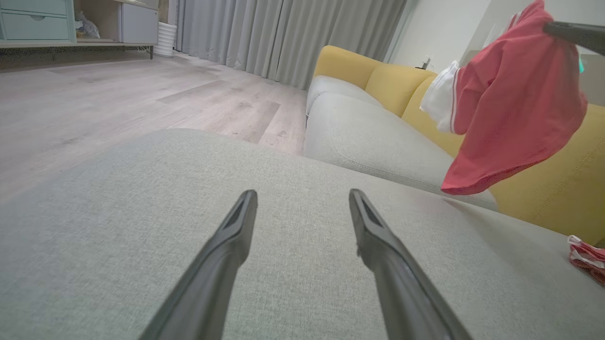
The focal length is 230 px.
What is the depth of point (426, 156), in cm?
73.1
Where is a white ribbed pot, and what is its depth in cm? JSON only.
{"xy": [167, 32], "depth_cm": 251.1}
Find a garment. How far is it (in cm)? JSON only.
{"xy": [507, 100], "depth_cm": 29.9}
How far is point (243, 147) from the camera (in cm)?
41.3
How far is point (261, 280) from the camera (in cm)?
18.8
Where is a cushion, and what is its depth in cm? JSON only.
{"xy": [360, 138], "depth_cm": 71.6}
